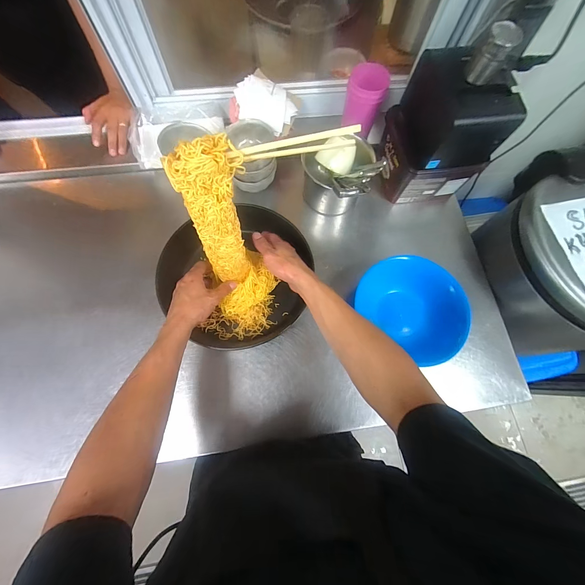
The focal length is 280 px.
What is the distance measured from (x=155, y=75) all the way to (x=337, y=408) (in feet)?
2.65

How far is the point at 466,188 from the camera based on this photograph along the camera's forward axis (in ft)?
2.81

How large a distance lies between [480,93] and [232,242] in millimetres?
502

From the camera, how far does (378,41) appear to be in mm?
755

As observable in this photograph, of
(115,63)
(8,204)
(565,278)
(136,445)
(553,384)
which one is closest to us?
(136,445)

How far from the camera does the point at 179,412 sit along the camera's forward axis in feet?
1.64

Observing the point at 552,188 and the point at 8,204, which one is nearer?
the point at 552,188

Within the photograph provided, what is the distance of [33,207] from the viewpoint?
0.67 meters

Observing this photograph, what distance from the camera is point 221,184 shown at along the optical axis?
0.30 metres

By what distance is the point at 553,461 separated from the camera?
1409 millimetres

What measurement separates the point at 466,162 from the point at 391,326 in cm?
36.7

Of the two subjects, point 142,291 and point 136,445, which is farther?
point 142,291

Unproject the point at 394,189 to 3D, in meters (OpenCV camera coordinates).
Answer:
(0.247, -0.250, 0.671)

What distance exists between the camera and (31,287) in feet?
1.93

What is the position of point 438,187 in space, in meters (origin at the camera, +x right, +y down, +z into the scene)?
(0.338, -0.243, 0.639)

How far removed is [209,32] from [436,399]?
5.472 feet

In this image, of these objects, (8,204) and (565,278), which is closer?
(565,278)

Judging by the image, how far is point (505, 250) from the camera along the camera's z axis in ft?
2.00

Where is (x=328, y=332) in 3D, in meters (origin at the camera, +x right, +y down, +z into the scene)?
(0.054, 0.059, 0.414)

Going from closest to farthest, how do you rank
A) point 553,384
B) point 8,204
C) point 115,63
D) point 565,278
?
point 565,278 < point 115,63 < point 8,204 < point 553,384

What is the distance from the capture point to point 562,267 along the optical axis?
50.2 centimetres

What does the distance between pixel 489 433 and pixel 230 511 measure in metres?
1.62

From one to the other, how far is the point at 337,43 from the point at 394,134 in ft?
1.46
